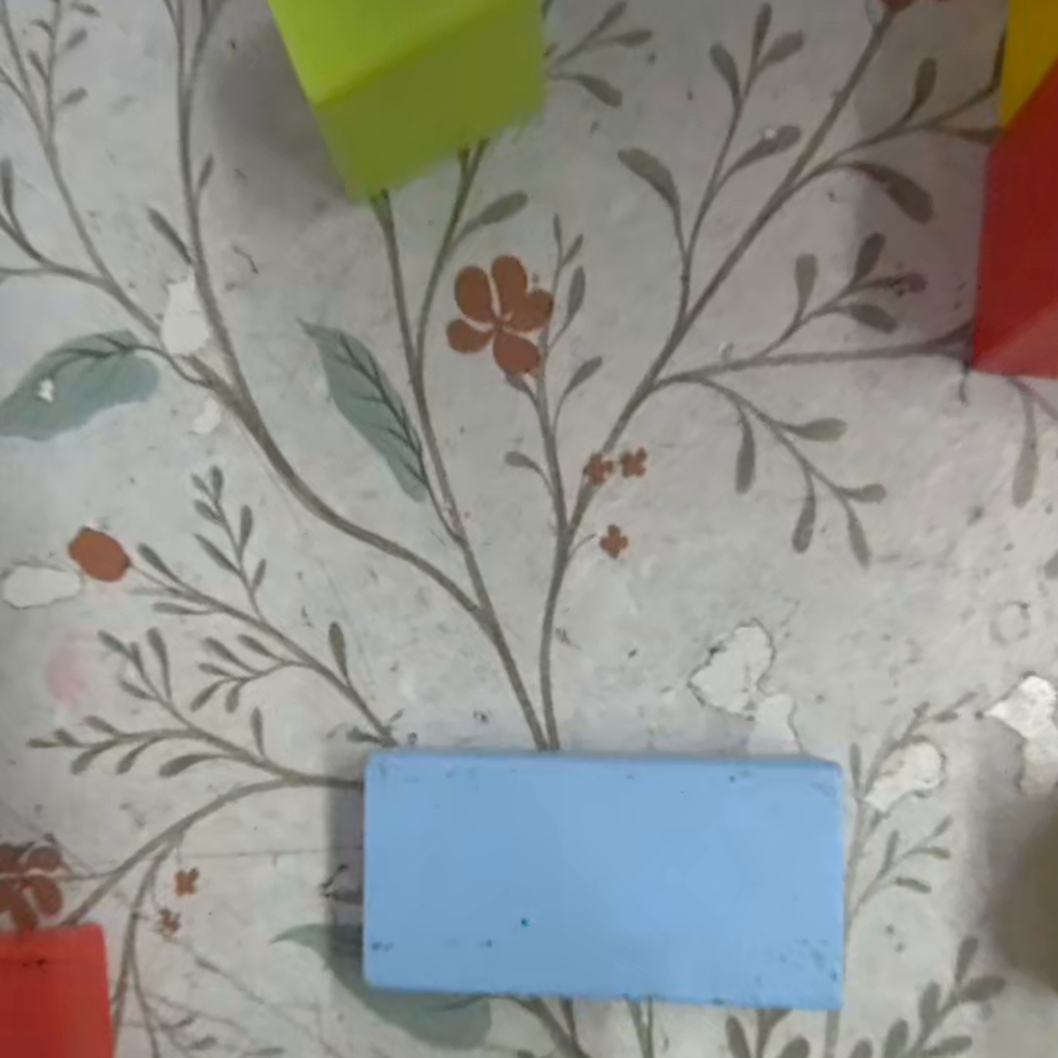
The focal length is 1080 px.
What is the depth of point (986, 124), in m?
0.141
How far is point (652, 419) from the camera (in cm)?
14.4
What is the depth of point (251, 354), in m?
0.148
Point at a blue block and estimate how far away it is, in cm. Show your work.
Location: (556, 874)
Edge pixels: (366, 876), (843, 883)
Size in pixels = √((843 - 366)² + (883 - 876)²) = 477 px
Actual size ≈ 5.9 cm
Distance = focal length · actual size / size in pixels = 1080 · 5.9 / 477 = 13.4 cm
